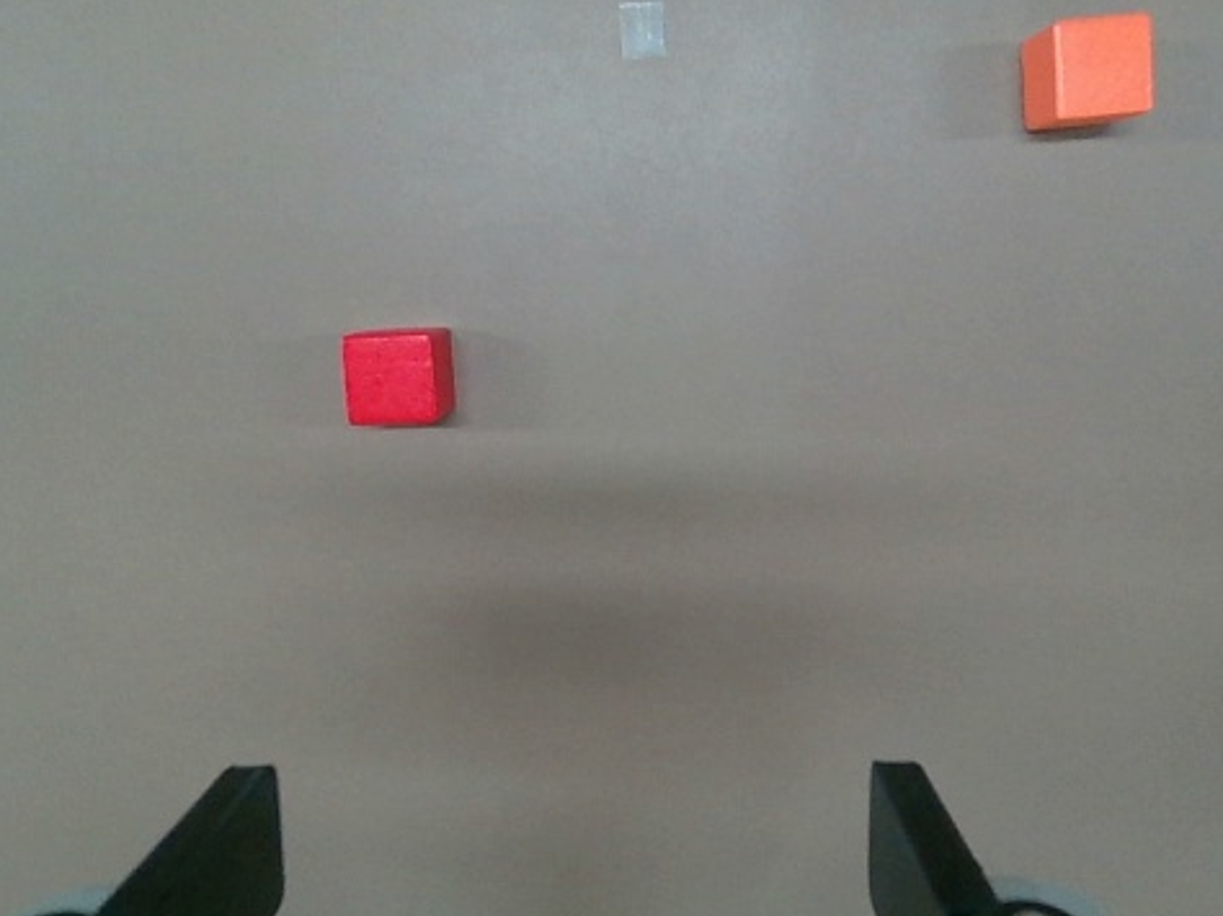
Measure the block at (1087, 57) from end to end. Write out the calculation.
Actual size ≈ 5.4 cm
Endpoints: (1084, 16), (1092, 124)
Size in the image = √((1092 − 1084)² + (124 − 16)²) = 108 px
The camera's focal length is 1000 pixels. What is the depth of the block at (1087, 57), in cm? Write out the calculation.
Depth = focal length × actual size / size in the image = 1000 × 5.4 / 108 = 50.0 cm
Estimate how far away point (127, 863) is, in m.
0.634
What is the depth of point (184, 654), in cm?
61.3
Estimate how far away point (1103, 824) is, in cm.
61.7
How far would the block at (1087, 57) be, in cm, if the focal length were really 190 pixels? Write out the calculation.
Depth = focal length × actual size / size in the image = 190 × 5.4 / 108 = 9.5 cm
